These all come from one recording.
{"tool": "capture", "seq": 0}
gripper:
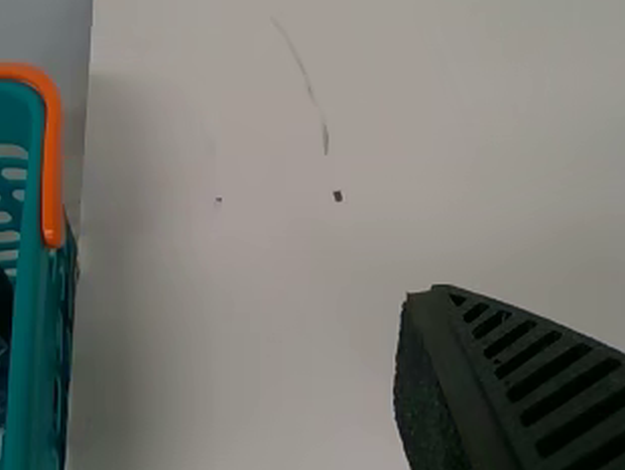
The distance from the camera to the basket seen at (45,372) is 30 cm.
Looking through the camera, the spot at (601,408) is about 9 cm away.
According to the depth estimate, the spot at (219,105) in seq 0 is 42 cm from the camera.
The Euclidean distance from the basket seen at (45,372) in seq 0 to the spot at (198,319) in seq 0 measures 8 cm.
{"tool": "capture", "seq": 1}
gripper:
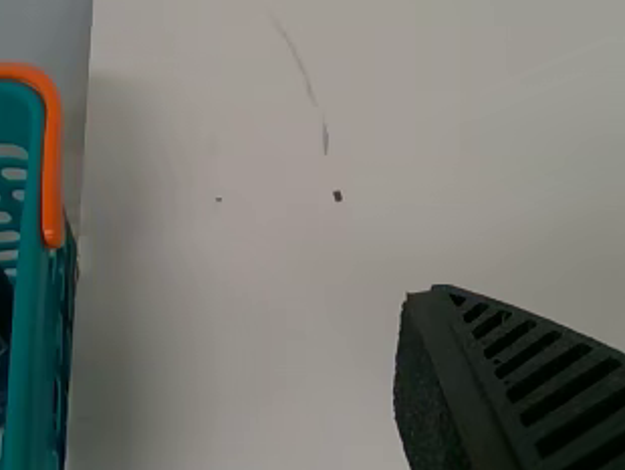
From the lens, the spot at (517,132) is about 40 cm away.
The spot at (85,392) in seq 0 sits 34 cm from the camera.
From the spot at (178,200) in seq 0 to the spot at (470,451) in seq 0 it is 31 cm.
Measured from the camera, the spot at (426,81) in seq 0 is 42 cm away.
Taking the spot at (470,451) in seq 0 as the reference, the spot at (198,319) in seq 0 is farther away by 27 cm.
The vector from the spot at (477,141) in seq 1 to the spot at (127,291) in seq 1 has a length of 19 cm.
